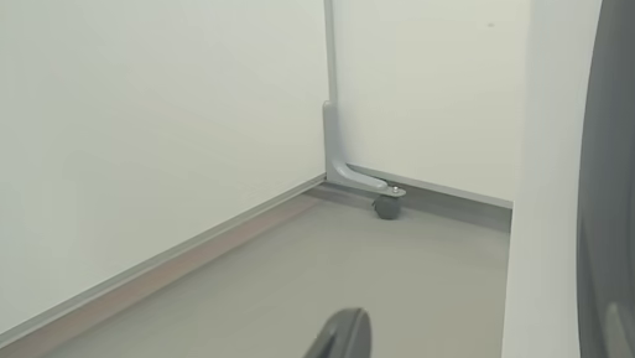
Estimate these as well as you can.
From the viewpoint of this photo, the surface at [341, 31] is 120.5cm away.
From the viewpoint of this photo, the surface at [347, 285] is 97.5cm away.
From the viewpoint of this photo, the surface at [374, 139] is 123.7cm away.
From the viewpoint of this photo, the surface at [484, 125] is 108.4cm away.
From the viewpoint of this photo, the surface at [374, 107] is 121.2cm away.
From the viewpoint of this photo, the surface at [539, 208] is 44.9cm away.
